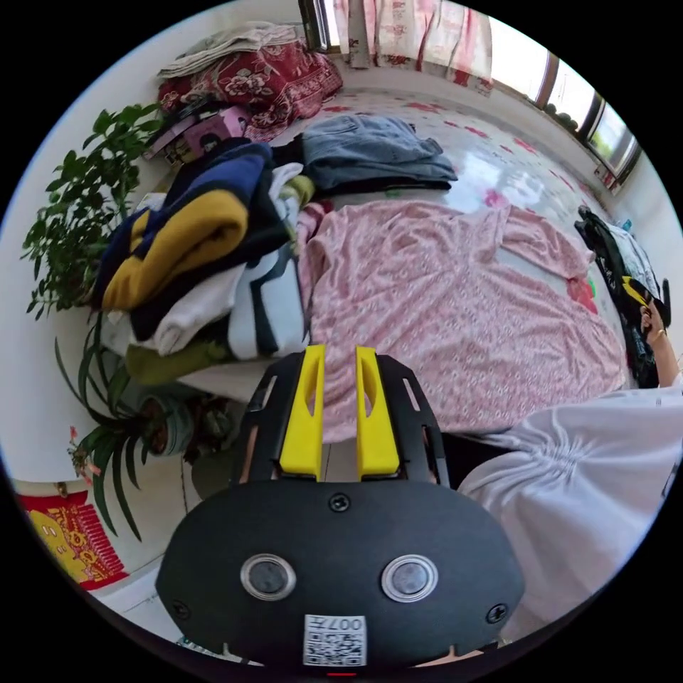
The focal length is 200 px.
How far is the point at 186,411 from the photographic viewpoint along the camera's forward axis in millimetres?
593

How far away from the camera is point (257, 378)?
254 millimetres

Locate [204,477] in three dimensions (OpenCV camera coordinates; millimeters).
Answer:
(-570, 529, 593)

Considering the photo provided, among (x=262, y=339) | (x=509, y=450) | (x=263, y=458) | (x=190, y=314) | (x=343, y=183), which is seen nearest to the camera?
(x=263, y=458)

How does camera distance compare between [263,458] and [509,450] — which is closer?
[263,458]

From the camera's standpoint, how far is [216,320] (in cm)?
16.0

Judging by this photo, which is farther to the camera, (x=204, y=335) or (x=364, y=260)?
(x=364, y=260)

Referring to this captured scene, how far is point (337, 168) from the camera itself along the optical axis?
10.11 inches

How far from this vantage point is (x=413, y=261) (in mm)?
258

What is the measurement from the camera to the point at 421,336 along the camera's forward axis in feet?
0.80

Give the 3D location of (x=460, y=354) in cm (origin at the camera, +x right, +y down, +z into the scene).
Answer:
(15.6, 0.8, 23.9)

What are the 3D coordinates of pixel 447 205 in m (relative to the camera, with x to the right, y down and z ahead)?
(0.210, -0.288, 0.311)

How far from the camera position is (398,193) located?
319mm

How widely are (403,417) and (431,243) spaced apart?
299mm

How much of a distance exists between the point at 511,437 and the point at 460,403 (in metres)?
0.12

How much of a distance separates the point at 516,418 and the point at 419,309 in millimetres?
224

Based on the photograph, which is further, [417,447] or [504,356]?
[504,356]

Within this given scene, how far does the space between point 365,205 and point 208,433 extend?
42.61 inches

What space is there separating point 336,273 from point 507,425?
330mm

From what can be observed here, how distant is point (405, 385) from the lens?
9.1cm

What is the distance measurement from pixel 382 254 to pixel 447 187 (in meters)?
0.28

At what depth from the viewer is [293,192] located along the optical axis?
0.629 ft

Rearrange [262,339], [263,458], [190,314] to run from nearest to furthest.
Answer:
1. [263,458]
2. [190,314]
3. [262,339]
